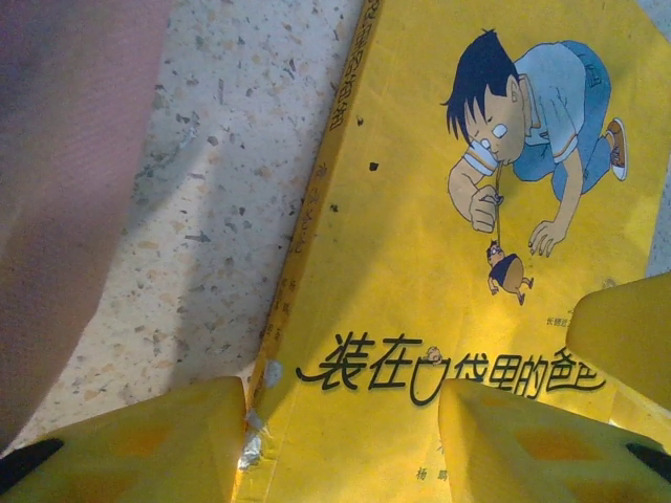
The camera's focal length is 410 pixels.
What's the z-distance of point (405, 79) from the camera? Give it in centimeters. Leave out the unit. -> 10.7
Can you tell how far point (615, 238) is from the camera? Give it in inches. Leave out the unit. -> 6.2
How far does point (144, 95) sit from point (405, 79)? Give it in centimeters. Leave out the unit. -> 6.4
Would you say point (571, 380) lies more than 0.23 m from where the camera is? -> no
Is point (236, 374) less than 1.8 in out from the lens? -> no
